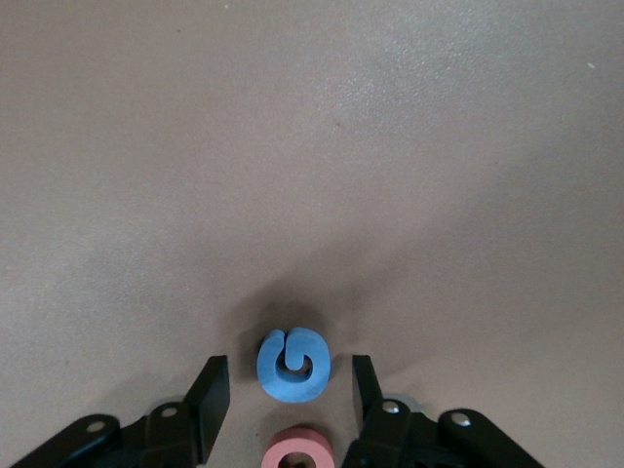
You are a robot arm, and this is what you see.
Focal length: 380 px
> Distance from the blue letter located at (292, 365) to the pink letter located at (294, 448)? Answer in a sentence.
distance from the pink letter located at (294, 448) to the blue letter located at (292, 365) is roughly 1.5 in
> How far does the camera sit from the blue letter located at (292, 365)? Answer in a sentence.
Looking through the camera, the blue letter located at (292, 365) is about 6.3 in away.
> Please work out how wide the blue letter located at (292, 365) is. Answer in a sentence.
Edge to edge, the blue letter located at (292, 365) spans 1.3 in.
